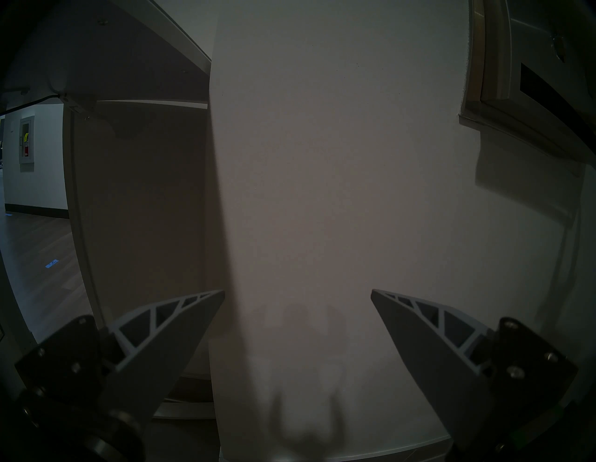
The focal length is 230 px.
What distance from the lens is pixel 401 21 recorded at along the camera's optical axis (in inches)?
8.03

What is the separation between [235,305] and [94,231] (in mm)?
366

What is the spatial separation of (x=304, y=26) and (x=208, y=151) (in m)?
0.163

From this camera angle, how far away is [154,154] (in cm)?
36.8

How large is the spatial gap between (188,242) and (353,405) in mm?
401

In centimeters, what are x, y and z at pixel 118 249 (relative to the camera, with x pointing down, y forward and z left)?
(3.6, 40.8, 35.5)

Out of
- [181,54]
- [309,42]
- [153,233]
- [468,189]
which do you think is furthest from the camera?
[153,233]

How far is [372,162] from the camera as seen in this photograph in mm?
242

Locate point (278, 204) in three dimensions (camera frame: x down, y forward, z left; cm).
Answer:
(-3.0, 24.4, 2.0)

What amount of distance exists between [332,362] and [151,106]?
497 millimetres

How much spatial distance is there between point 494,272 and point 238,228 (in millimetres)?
368

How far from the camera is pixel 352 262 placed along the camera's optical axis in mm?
268

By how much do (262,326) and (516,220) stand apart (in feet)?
1.278

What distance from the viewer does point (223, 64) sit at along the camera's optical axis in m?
0.204

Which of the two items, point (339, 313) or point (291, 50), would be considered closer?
point (291, 50)

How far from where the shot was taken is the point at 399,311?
89mm

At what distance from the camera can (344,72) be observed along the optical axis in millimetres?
216

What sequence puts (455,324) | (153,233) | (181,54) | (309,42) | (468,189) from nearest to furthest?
(455,324), (181,54), (309,42), (468,189), (153,233)

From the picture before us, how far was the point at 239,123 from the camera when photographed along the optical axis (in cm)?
22.1

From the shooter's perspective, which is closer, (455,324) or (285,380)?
(455,324)

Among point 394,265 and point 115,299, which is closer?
point 394,265

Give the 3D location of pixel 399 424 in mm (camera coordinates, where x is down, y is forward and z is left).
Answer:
(357, 357, -190)

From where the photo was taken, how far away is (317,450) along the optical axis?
13.79 inches
